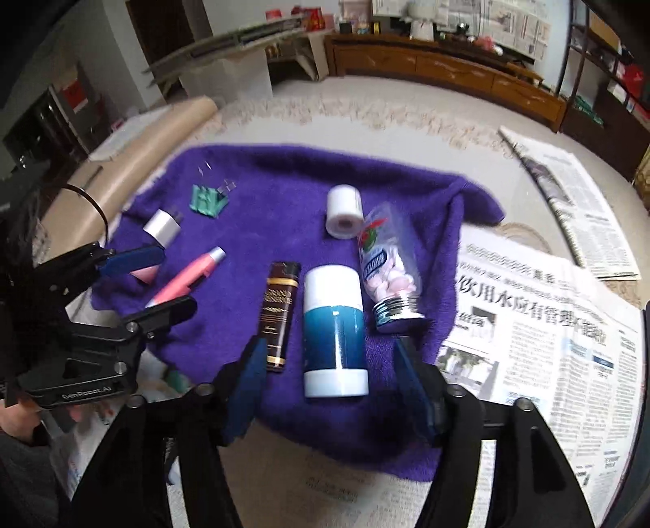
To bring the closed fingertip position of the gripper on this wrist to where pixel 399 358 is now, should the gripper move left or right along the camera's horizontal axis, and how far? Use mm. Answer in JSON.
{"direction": "right", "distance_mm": 30}

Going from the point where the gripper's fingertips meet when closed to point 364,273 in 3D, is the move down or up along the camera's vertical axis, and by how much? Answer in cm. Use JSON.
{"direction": "up", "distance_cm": 3.9}

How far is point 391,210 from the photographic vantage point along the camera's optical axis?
6.36 inches

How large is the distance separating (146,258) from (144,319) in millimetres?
80

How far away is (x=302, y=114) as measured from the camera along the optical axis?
337mm

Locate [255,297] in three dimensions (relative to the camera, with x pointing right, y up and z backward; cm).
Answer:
(-5.6, -1.5, -18.3)

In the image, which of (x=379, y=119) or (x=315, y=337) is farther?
(x=379, y=119)

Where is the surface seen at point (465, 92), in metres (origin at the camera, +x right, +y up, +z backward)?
(0.968, 1.321, -1.226)

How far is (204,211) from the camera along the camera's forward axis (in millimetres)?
233

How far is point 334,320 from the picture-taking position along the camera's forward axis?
13.3cm

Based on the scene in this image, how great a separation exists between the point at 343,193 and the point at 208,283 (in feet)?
0.439

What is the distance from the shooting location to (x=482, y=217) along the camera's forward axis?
191mm

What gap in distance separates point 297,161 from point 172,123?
34.6 centimetres

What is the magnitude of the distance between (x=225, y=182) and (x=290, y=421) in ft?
0.825

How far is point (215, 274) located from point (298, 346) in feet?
0.319

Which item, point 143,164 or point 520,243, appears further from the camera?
point 143,164

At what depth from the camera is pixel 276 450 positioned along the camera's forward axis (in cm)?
13.3

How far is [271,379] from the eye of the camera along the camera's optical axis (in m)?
0.152

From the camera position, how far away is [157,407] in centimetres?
6.6

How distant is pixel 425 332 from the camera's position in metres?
0.132

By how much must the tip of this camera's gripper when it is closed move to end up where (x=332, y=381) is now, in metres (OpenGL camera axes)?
(0.000, -0.015, 0.012)

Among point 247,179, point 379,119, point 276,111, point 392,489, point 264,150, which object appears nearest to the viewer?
point 392,489

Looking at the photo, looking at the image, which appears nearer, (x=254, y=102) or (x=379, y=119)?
(x=379, y=119)

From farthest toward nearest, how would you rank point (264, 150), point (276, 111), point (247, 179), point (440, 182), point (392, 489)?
point (276, 111) → point (247, 179) → point (264, 150) → point (440, 182) → point (392, 489)

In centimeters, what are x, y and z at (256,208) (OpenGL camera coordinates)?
(-7.0, 6.7, -22.8)

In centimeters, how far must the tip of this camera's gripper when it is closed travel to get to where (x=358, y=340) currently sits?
1.5

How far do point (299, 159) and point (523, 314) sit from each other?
244mm
